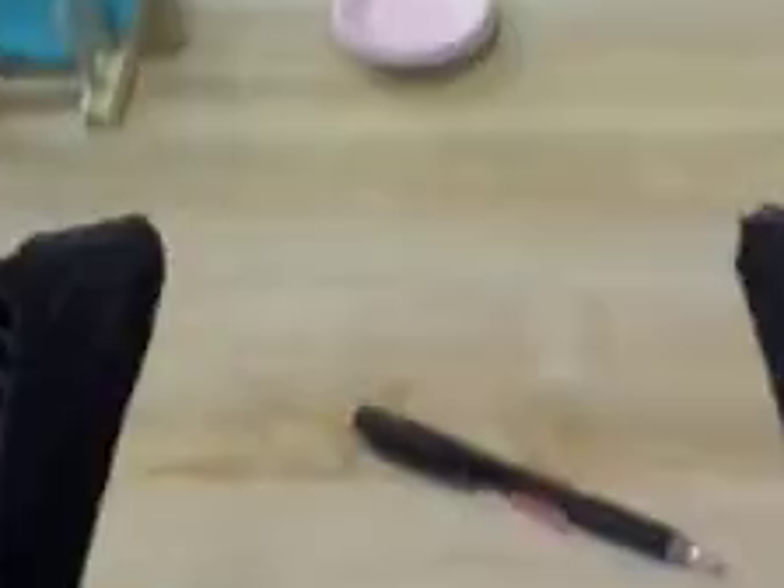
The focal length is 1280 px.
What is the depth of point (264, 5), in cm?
67.7
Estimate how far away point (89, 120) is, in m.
0.62
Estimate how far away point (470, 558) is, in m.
0.46
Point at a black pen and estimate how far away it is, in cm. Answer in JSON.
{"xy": [407, 446], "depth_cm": 47.9}
